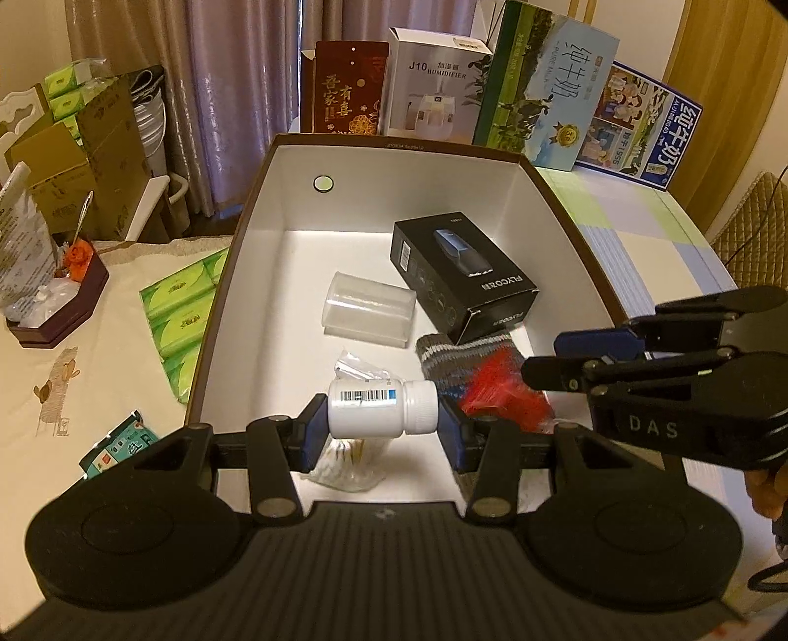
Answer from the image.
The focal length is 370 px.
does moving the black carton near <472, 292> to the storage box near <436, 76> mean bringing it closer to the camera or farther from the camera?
farther
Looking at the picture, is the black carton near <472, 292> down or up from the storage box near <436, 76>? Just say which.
down
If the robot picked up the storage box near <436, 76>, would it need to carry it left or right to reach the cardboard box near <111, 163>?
left
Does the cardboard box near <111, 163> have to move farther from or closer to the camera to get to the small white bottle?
closer
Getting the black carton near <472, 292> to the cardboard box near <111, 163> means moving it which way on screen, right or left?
left
